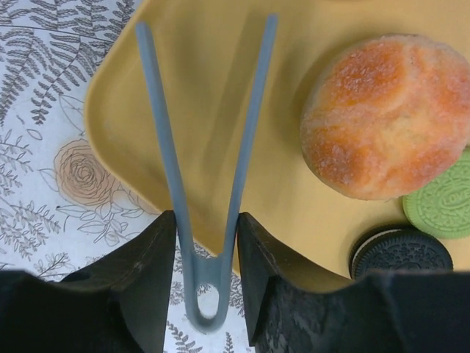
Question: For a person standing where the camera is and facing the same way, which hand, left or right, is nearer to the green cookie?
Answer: right

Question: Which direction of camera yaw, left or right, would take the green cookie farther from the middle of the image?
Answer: left

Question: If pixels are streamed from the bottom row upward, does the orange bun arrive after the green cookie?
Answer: yes

